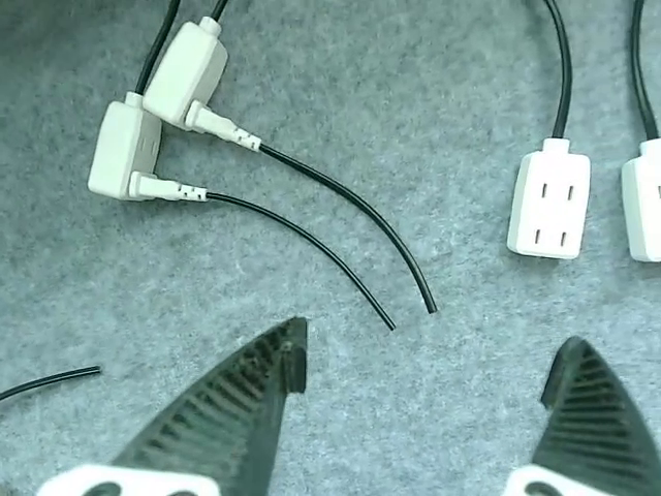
| the white outlet socket @ [549, 205] z distance from camera | 220 mm |
| more remote of the surface at [38, 431] and the surface at [553, 34] | the surface at [38, 431] |
| the surface at [111, 179] depth (from camera) | 242 mm |
| sensor-to-surface at [205, 150] distance | 264 mm |
